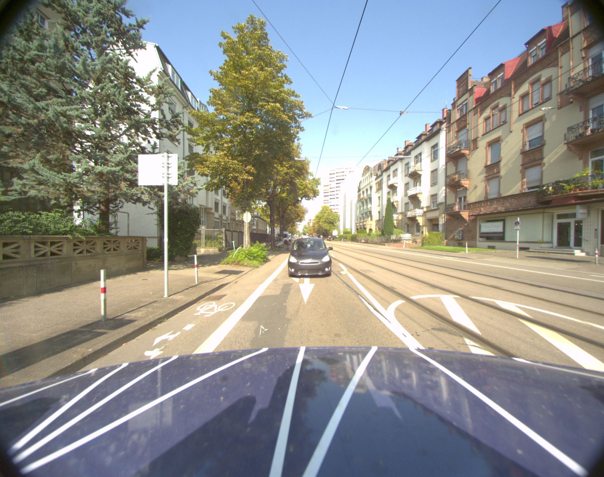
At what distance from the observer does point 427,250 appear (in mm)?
22054

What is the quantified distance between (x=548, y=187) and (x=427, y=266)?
13663mm

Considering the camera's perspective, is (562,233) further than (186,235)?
Yes

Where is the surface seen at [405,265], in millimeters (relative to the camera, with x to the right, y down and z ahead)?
(5520, 1326, 11498)

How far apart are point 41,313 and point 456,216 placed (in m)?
32.5

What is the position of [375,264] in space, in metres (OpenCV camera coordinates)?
(4.11, 1.31, 11.98)

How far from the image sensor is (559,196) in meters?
14.9

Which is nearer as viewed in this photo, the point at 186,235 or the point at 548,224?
the point at 186,235

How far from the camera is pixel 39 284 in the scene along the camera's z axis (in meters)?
5.27

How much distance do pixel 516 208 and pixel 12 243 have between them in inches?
1151

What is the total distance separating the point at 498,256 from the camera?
53.2 ft

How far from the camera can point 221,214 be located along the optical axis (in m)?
35.1

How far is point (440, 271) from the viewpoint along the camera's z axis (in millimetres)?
9518

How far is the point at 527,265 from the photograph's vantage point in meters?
12.4

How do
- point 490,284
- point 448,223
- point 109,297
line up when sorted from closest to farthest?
point 109,297, point 490,284, point 448,223

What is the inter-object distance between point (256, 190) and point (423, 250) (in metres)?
18.3

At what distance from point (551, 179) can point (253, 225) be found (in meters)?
54.6

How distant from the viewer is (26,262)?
503cm

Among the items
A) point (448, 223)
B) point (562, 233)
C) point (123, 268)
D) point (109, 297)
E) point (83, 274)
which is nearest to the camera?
point (109, 297)

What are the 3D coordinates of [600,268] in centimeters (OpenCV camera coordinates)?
(1460, 137, 1041)

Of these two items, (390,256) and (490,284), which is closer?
(490,284)

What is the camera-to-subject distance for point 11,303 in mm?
4743

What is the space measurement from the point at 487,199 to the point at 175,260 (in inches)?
1111
